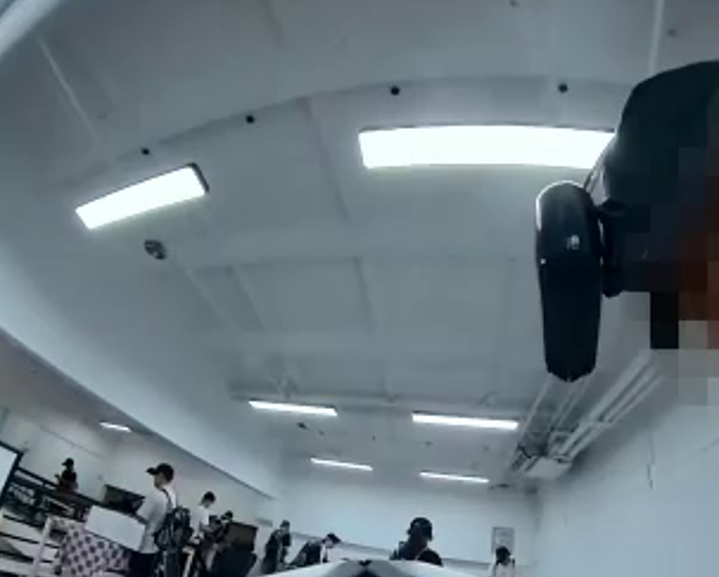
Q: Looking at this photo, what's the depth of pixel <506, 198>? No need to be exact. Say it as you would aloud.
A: two hundred eighty-one centimetres
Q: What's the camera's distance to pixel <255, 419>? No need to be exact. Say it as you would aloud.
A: six hundred eight centimetres
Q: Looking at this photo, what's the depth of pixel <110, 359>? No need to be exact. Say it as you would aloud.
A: three hundred fifty-four centimetres
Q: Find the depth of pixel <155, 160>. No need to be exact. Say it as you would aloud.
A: three hundred one centimetres
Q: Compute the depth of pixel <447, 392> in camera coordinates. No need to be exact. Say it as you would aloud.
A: four hundred seventy-eight centimetres
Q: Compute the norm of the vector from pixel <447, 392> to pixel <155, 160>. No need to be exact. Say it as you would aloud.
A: four hundred thirty-seven centimetres
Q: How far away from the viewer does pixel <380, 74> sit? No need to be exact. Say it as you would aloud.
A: two hundred thirty centimetres
